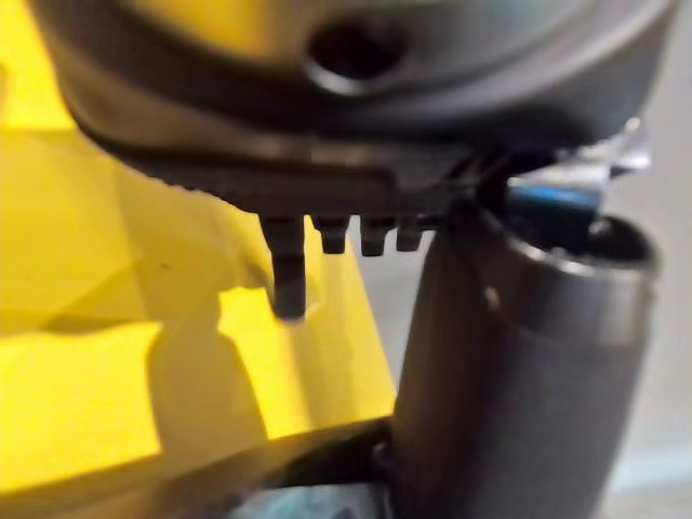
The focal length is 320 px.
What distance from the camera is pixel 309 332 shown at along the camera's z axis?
200 mm

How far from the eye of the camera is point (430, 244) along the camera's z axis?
63mm

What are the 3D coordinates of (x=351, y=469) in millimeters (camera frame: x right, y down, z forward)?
(-2, 47, 80)

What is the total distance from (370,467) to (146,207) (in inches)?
4.48

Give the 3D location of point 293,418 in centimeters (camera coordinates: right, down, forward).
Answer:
(-3.3, 6.8, 15.6)

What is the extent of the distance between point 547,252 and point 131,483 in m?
0.11

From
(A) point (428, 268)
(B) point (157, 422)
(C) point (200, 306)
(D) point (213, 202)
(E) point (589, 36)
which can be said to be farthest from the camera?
(D) point (213, 202)

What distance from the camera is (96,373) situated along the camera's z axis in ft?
0.28

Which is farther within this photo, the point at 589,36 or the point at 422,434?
the point at 422,434

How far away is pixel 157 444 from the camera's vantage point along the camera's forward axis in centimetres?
9.3

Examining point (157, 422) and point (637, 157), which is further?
point (157, 422)

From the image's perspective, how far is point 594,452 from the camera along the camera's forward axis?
4.9 cm

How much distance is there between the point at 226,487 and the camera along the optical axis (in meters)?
0.07

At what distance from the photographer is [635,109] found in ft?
0.15

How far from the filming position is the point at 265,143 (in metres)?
0.05

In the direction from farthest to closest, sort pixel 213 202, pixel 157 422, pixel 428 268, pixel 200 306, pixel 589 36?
pixel 213 202
pixel 200 306
pixel 157 422
pixel 428 268
pixel 589 36

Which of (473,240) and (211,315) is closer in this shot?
(473,240)

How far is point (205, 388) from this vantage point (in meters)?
0.12

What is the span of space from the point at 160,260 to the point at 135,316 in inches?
0.94

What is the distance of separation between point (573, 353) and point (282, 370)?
0.458ft

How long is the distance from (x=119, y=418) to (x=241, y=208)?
6.7 cm

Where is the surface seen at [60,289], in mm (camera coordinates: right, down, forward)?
(-78, 3, 83)
